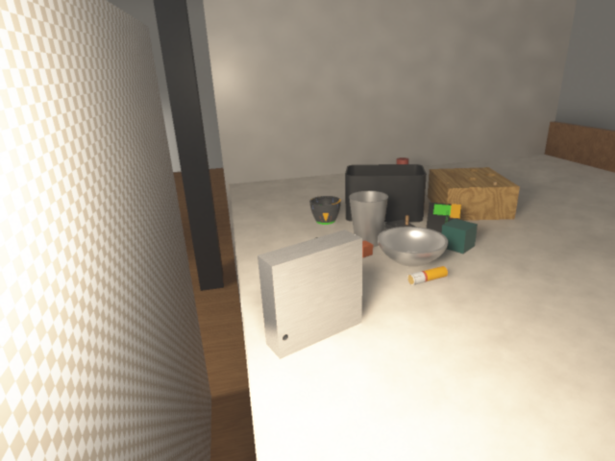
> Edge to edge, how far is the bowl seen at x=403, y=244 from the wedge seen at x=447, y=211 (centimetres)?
8.4 cm
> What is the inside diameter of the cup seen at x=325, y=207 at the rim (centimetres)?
6.2 cm
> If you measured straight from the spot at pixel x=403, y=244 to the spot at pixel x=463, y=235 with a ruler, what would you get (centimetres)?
10.8 cm
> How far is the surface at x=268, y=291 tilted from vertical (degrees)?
0 degrees
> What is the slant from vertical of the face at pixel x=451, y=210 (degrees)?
36 degrees
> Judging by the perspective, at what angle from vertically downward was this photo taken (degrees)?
68 degrees
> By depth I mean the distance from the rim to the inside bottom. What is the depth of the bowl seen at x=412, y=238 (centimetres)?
3.7 cm
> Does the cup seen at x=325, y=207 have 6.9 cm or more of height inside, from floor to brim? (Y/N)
N
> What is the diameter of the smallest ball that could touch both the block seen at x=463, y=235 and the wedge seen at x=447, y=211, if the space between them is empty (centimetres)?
2.7 cm
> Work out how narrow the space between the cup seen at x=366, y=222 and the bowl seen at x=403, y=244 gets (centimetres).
1.5 cm
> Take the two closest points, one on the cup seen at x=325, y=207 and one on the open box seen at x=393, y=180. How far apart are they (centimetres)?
1.1 cm
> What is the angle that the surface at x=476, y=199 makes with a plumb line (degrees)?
0 degrees
